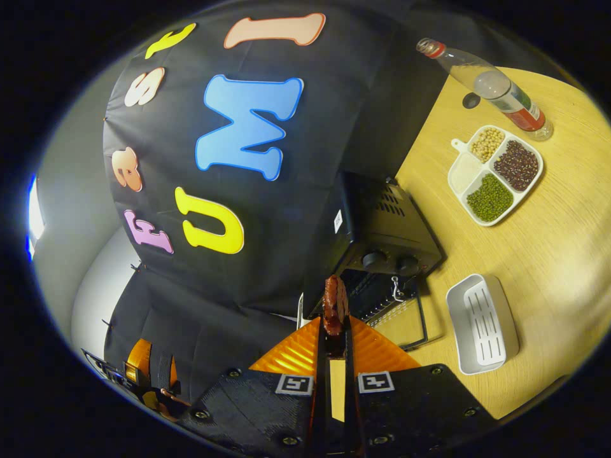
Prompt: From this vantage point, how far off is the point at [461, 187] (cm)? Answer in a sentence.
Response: The depth is 27 cm.

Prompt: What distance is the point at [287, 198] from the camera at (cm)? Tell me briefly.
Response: Depth: 64 cm.

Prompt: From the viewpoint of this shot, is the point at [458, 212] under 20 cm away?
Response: no

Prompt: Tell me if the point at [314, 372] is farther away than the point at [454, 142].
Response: no

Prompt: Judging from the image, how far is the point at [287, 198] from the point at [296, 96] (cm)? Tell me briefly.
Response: Somewhere around 35 cm.

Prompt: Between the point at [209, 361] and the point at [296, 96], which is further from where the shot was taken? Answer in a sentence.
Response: My answer is the point at [209, 361].

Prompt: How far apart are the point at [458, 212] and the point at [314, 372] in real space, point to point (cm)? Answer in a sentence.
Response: It's about 35 cm.

